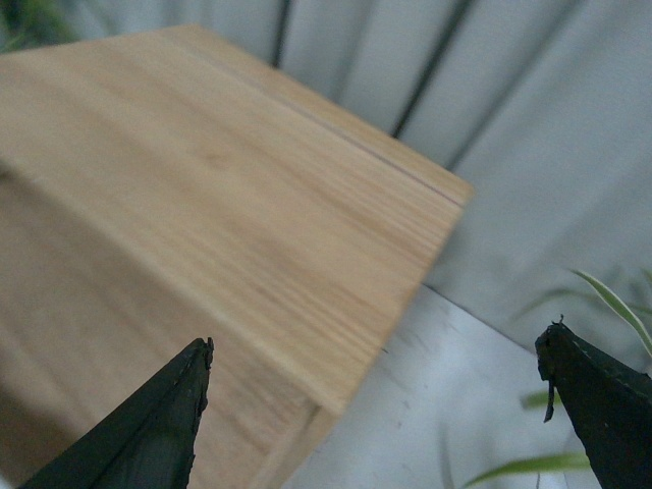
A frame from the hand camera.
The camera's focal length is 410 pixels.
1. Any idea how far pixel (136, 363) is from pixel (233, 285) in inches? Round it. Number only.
4
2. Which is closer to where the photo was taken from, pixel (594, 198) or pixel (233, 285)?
pixel (233, 285)
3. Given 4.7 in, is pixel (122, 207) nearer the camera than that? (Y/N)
N
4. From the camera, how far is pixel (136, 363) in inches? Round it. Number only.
10
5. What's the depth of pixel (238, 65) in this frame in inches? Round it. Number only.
16
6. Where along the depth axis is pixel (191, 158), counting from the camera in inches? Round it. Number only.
11
